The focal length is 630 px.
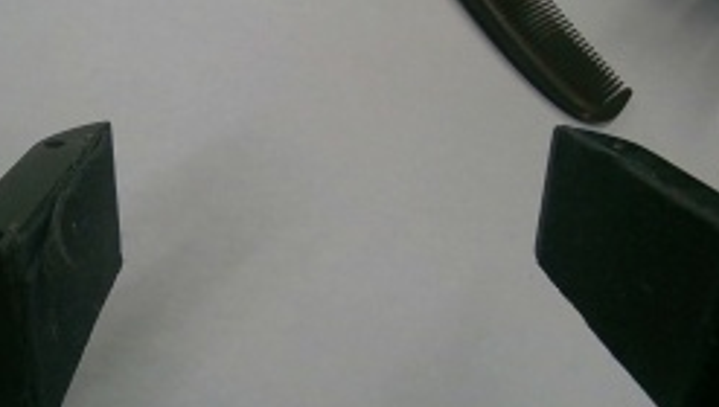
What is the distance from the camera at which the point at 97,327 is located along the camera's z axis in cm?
12.9

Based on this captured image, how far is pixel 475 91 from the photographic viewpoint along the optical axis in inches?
9.16

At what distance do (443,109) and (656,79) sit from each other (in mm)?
134

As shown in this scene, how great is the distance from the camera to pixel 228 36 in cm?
18.5

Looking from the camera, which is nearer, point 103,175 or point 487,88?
point 103,175

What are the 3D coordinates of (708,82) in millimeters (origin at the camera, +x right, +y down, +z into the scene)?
(164, -58, 323)

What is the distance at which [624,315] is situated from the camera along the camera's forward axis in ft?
0.306

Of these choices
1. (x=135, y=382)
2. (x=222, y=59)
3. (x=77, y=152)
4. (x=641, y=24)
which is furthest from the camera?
(x=641, y=24)

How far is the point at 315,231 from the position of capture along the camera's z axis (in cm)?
17.0

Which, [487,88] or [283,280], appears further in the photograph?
[487,88]

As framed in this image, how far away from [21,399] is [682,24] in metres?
0.356

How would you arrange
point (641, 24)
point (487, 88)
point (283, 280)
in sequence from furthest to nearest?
1. point (641, 24)
2. point (487, 88)
3. point (283, 280)

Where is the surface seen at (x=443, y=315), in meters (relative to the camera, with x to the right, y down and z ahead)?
(0.022, 0.030, 0.180)

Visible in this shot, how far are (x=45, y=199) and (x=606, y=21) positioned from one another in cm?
29.1

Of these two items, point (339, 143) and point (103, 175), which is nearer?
point (103, 175)

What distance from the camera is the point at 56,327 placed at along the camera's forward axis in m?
0.070

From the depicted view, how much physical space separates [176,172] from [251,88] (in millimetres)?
39

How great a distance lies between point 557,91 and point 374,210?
0.106 meters

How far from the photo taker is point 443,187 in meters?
0.202

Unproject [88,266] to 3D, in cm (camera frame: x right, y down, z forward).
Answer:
(-3.6, 0.9, 8.1)

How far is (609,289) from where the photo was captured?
9.6cm

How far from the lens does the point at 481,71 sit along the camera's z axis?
24.0cm

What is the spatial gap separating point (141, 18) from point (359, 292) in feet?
0.321
